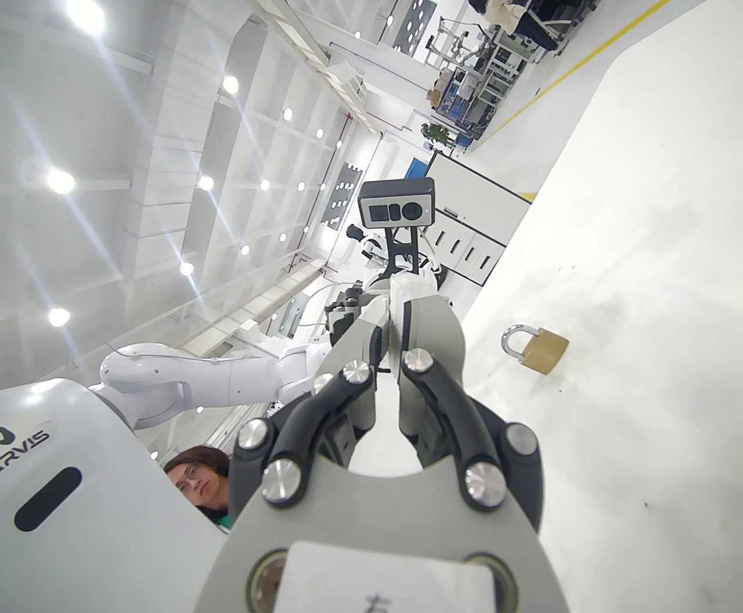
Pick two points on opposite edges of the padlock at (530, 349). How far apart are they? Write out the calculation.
Actual size ≈ 4.5 cm
Edge pixels: (523, 365), (541, 327)
Size in the image = √((541 - 523)² + (365 - 327)²) = 42 px
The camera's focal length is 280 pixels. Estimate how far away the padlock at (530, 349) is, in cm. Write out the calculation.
Depth = focal length × actual size / size in the image = 280 × 4.5 / 42 = 30.0 cm
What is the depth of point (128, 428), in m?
0.353
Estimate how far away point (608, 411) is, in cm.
21.1
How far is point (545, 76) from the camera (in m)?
3.717
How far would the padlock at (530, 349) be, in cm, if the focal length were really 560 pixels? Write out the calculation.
Depth = focal length × actual size / size in the image = 560 × 4.5 / 42 = 60.0 cm
